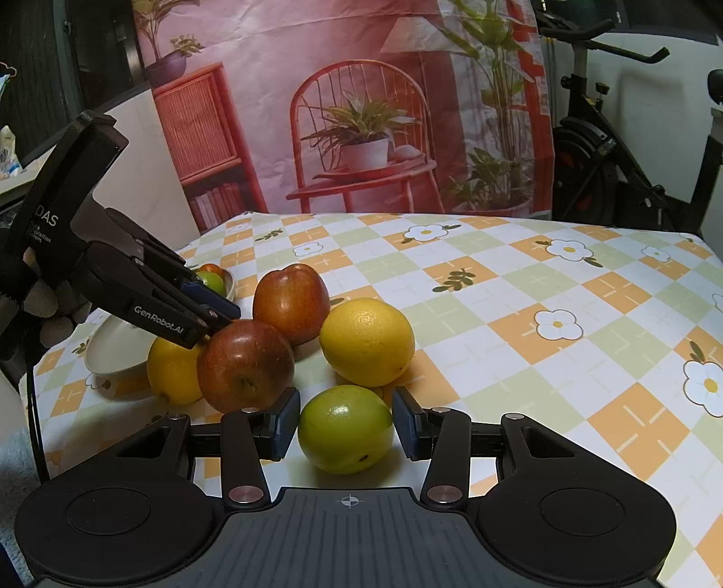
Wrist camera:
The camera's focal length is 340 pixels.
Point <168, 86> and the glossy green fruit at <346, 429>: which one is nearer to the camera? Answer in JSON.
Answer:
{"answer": "glossy green fruit at <346, 429>"}
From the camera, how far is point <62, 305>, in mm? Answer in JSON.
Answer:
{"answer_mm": 166}
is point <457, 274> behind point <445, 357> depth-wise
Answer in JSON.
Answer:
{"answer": true}
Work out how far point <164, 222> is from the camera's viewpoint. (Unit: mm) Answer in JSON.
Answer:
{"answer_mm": 1121}
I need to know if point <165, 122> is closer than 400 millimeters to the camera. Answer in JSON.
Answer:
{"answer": false}
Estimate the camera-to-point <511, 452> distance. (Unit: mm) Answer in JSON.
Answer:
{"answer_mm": 68}
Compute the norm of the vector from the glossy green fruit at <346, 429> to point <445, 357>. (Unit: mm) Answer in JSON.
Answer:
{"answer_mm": 120}
